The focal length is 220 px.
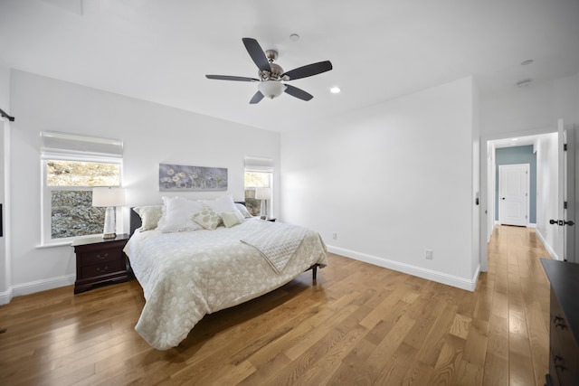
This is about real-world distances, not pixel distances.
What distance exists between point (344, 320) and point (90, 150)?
12.6 ft

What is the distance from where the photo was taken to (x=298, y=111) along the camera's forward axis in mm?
3865

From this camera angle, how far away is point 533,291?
2.62 meters

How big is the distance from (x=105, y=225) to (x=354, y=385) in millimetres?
3426

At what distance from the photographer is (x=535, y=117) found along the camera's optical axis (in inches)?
112

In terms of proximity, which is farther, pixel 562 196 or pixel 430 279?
pixel 430 279

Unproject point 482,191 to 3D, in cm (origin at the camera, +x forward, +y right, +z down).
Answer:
(325, 292, -3)

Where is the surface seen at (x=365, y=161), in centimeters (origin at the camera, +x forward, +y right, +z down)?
(367, 130, -54)

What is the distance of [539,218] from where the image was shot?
542cm

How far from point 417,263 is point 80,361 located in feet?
12.2

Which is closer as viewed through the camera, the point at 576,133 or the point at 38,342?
the point at 38,342

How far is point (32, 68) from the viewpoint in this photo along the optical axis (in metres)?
2.47

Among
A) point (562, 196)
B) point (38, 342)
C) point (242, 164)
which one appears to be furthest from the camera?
point (242, 164)

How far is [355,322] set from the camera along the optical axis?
6.77 feet

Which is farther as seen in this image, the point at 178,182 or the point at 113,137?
the point at 178,182

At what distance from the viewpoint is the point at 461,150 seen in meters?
2.71

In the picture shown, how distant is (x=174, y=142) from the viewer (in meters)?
3.70

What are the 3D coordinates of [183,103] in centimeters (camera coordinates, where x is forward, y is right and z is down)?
(349, -173, -145)

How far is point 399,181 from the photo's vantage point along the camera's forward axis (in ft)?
10.7

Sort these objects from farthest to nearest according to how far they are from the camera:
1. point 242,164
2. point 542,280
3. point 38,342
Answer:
point 242,164 → point 542,280 → point 38,342

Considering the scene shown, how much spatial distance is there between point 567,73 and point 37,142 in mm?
6427

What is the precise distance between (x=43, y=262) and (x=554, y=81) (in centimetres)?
677

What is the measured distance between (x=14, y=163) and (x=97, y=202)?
925 mm
